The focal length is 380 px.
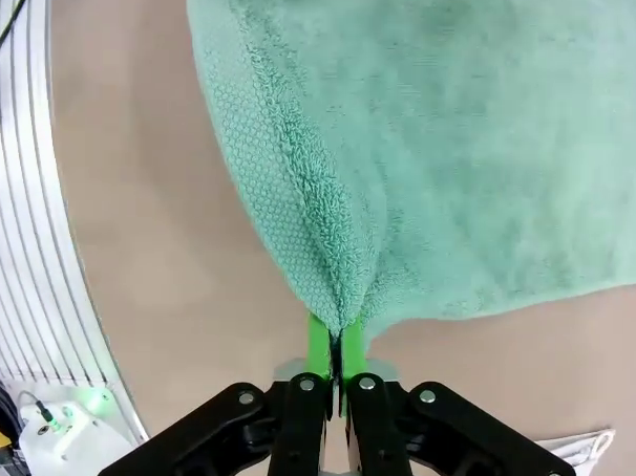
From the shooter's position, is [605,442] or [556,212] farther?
[605,442]

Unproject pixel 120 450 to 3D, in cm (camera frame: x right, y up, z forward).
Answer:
(-27.2, -29.1, 41.6)

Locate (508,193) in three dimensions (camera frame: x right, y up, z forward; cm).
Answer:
(11.2, 2.6, 20.5)

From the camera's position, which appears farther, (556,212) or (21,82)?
(21,82)

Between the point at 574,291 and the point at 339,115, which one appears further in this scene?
the point at 574,291

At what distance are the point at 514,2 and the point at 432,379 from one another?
0.816ft

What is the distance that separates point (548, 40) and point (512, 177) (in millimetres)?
89

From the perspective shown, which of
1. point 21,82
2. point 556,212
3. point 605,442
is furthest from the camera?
point 21,82

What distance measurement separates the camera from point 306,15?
0.173 meters

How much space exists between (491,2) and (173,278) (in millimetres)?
252

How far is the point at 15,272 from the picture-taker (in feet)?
1.249

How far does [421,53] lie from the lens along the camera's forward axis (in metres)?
0.182

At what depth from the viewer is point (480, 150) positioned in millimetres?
198

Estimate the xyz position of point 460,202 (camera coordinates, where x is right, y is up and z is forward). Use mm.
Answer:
(82, 20, 208)

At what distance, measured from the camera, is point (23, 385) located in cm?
42.5

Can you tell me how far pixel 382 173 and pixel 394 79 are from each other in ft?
0.169

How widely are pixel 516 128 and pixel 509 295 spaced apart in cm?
10.6

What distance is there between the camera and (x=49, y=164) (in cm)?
34.1

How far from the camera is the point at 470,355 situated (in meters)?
0.242

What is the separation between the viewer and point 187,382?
0.826 ft

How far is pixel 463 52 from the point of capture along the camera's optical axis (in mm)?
180

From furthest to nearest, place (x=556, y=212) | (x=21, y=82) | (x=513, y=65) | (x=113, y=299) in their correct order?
(x=21, y=82)
(x=113, y=299)
(x=556, y=212)
(x=513, y=65)

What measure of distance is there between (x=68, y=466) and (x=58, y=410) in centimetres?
9.6
